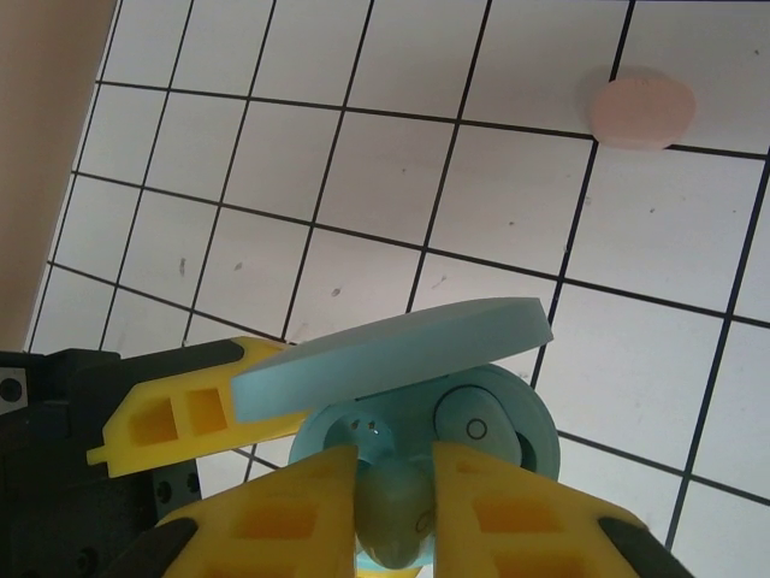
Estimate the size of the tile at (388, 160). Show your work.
Physical size ≈ 9.5 cm
Edge pixels: (371, 234), (398, 118)
Size in the image = √((398 − 371)² + (234 − 118)²) = 119 px
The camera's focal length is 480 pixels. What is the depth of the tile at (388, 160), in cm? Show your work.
Depth = focal length × physical size / size in the image = 480 × 9.5 / 119 = 38.3 cm
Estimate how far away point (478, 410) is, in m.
0.092
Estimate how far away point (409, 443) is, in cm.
9.4
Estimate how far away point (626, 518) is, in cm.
6.3
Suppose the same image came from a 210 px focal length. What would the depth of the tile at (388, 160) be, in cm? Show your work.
Depth = focal length × physical size / size in the image = 210 × 9.5 / 119 = 16.8 cm
